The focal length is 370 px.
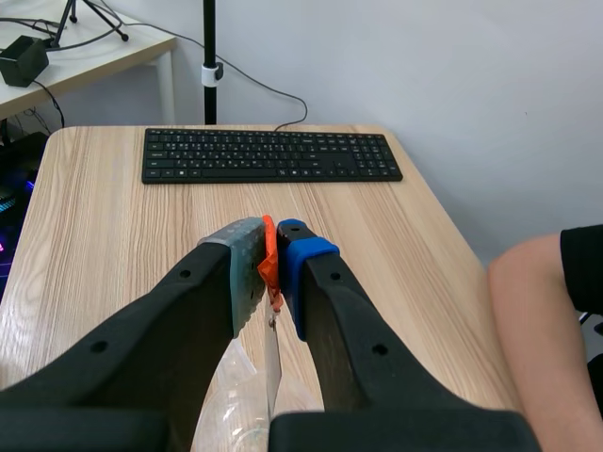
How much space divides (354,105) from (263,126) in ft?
0.672

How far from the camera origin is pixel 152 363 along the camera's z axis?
0.067 metres

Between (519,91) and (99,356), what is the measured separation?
705mm

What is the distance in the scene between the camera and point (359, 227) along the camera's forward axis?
1.794ft

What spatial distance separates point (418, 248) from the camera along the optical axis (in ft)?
1.770

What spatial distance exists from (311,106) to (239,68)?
18.4cm

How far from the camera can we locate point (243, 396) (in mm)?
311

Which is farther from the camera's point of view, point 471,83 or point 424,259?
point 471,83

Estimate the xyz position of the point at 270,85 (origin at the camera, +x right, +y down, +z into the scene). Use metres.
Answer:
(-0.079, -0.304, 0.805)

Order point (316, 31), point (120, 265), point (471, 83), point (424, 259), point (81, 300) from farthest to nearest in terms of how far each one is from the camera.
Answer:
1. point (316, 31)
2. point (471, 83)
3. point (424, 259)
4. point (120, 265)
5. point (81, 300)

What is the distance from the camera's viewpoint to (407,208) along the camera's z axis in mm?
594

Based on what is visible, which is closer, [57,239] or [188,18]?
[57,239]

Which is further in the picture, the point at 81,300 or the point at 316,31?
the point at 316,31

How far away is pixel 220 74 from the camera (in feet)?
2.111

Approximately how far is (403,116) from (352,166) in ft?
0.599

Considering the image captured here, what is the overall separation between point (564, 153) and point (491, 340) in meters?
0.381

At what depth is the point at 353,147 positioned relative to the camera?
25.70 inches

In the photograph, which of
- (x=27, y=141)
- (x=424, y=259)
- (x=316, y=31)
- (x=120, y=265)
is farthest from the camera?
(x=27, y=141)

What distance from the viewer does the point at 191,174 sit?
54.0 cm

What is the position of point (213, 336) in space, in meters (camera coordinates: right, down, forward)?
(-0.024, 0.028, 0.093)

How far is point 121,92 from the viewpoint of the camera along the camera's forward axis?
2.978ft

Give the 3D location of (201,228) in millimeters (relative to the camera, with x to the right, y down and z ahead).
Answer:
(-142, 5, 494)

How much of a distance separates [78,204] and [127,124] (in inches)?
22.68
